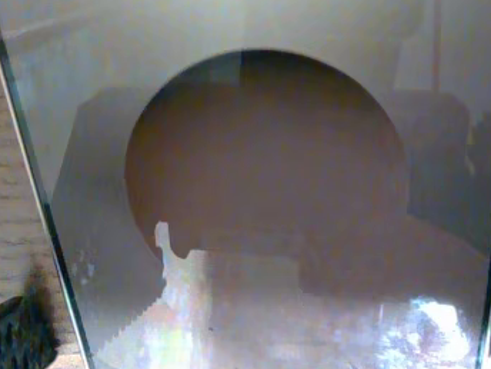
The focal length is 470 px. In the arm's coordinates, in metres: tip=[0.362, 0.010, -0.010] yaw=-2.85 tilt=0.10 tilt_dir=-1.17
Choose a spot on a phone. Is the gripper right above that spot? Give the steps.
Phone: at (267, 190)
Where the gripper would land: (280, 326)
Error right in the picture ≈ -0.002 m
Error up in the picture ≈ 0.031 m
Picture right, in the arm's axes = (cos(yaw), sin(yaw)) = (cos(-2.85), sin(-2.85)) = (-0.958, -0.287)
Picture up, in the arm's axes = (-sin(yaw), cos(yaw)) = (0.287, -0.958)
Move = error right * picture right + error up * picture up = -0.002 * (-0.958, -0.287) + 0.031 * (0.287, -0.958) = (0.011, -0.029) m
New position = tip + move = (0.362, 0.010) + (0.011, -0.029) = (0.373, -0.019) m
Distance to move = sqrt(0.011^2 + (-0.029)^2) = 0.031 m
Lined up (within 0.02 m)? 0.031 >= 0.02, so no
